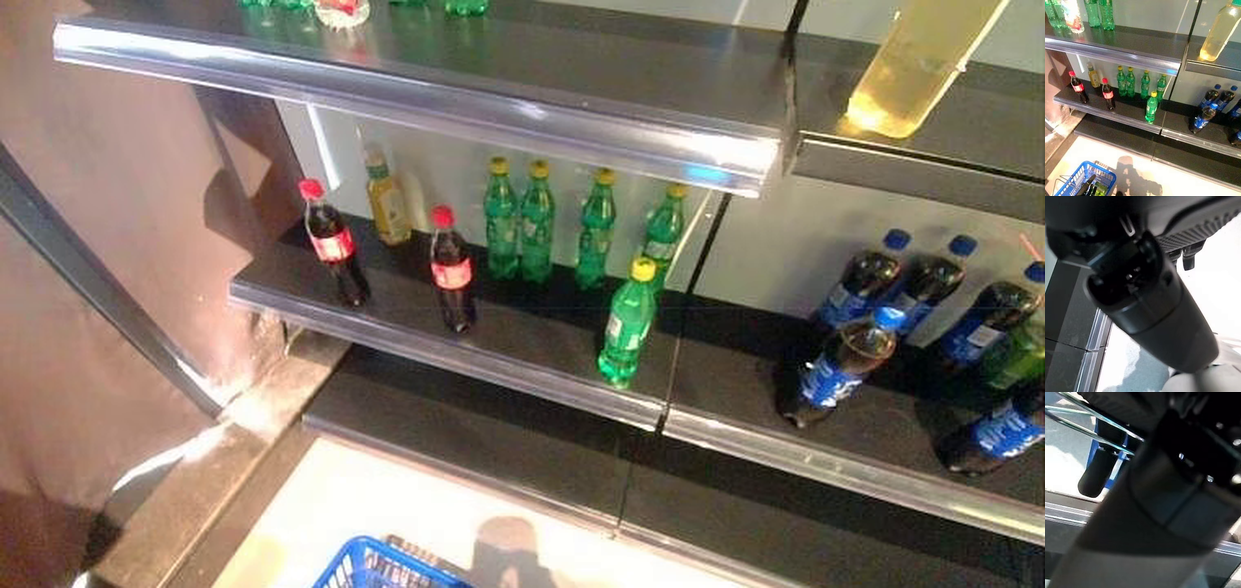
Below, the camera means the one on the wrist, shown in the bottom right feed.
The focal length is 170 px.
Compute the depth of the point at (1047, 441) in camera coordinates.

about 61.3 centimetres

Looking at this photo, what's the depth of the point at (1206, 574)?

about 70.7 centimetres

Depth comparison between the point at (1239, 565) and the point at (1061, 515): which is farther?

the point at (1239, 565)

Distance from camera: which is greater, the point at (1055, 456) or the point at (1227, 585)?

the point at (1227, 585)

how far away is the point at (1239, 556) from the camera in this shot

about 64.5 centimetres

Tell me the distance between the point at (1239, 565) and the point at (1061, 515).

about 71.5 centimetres

